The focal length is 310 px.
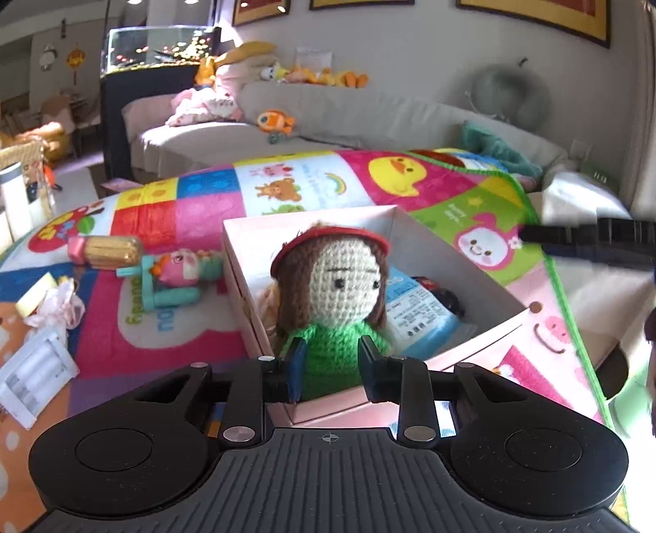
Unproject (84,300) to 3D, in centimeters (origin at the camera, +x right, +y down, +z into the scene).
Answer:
(-25.3, 3.1, 24.1)

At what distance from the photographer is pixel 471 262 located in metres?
0.251

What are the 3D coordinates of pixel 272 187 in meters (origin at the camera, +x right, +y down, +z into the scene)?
(-0.088, -0.130, 0.457)

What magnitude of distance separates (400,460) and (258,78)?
6.700ft

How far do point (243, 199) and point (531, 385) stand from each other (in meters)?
0.429

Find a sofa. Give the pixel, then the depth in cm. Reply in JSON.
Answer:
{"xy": [369, 119], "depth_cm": 117.7}

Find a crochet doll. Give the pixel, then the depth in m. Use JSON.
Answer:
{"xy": [340, 287], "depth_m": 0.145}

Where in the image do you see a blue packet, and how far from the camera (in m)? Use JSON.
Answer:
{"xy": [414, 312], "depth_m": 0.225}

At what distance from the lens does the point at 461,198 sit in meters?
0.474

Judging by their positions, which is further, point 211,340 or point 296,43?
point 296,43

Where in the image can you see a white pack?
(33,369)

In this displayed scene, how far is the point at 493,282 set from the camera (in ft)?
0.749

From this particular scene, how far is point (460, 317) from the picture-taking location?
253mm

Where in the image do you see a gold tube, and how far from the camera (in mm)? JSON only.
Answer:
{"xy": [109, 252], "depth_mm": 268}

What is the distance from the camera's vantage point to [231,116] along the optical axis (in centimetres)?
164.5

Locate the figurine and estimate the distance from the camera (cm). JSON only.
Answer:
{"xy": [443, 297], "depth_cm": 25.4}

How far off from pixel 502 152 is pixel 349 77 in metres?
0.902

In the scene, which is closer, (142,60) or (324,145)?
(324,145)

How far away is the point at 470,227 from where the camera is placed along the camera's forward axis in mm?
424

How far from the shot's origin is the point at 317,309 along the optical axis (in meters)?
0.139

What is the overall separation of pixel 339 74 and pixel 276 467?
5.348ft

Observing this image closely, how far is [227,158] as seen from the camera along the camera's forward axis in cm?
104.0

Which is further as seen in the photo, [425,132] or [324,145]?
[324,145]
